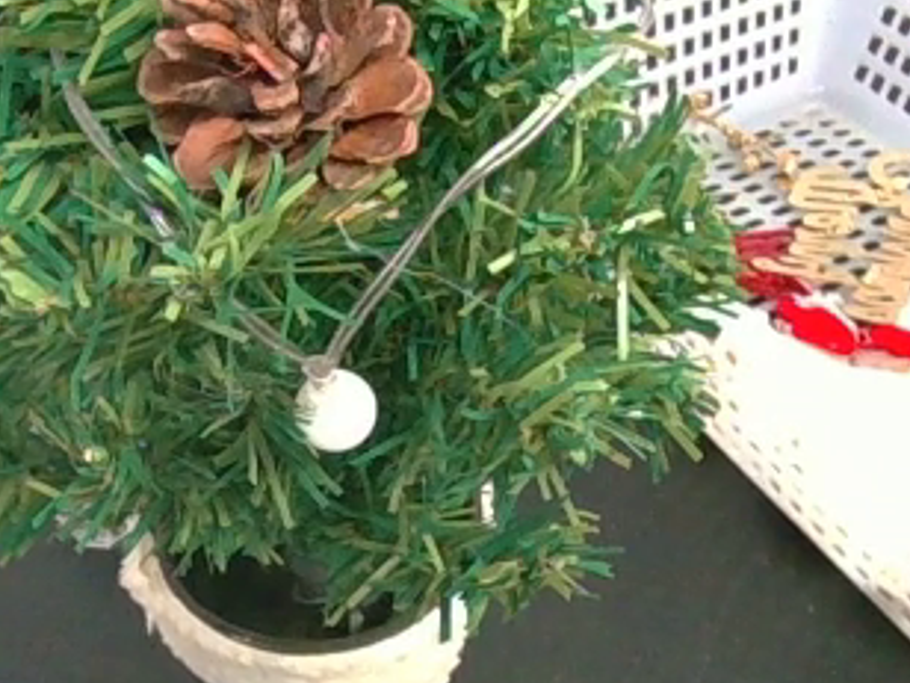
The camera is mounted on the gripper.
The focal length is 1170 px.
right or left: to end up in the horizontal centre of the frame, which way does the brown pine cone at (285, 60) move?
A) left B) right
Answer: B)
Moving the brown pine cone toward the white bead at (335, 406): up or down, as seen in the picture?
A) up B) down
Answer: B)
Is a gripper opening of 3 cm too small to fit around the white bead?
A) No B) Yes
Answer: A)
